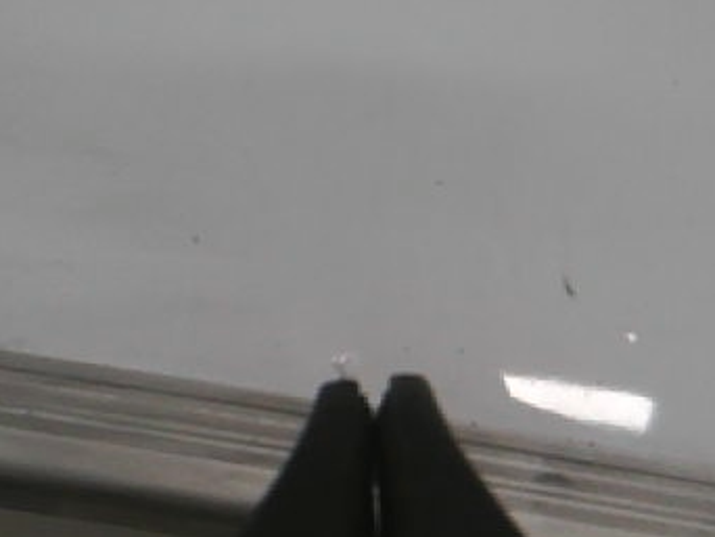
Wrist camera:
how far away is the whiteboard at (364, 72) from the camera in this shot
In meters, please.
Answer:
0.170m
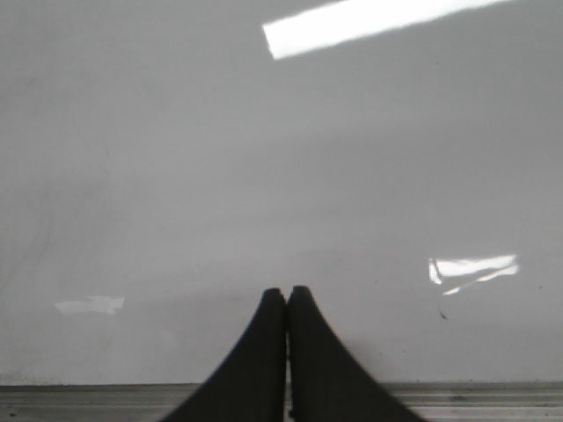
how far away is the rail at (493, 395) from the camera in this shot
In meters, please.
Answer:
0.159m
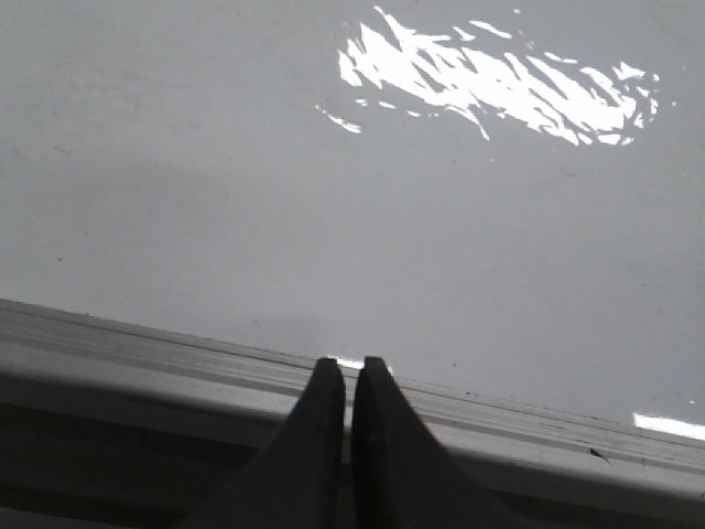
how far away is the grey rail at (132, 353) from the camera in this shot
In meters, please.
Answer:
0.165m
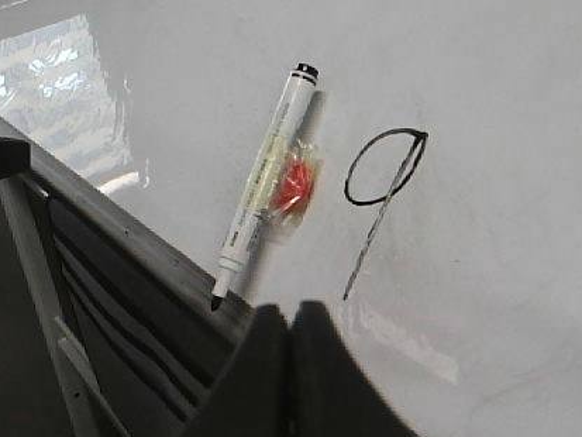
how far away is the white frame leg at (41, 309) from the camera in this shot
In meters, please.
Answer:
1.155m
